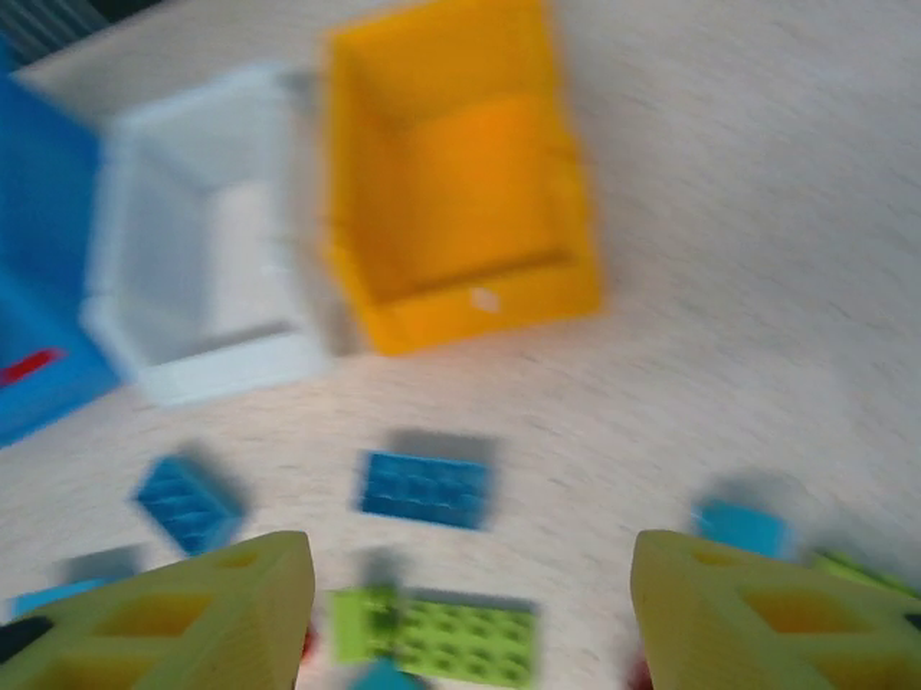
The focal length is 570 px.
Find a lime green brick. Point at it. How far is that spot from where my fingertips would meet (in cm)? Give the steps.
Where the fingertips would meet: at (471, 559), depth: about 9.3 cm
Lime green brick: at (439, 633), depth: about 26.1 cm
Ahead = object depth - fingertip depth = 26.1 - 9.3 = 16.8 cm
Right of the fingertips: about -1.2 cm
Down from the fingertips: about 9.7 cm
Distance = sqrt(ahead^2 + right^2 + down^2) = sqrt(16.8^2 + (-1.2)^2 + 9.7^2) = 19.4 cm
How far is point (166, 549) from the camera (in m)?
0.335
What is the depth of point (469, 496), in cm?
26.7
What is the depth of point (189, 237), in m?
0.374
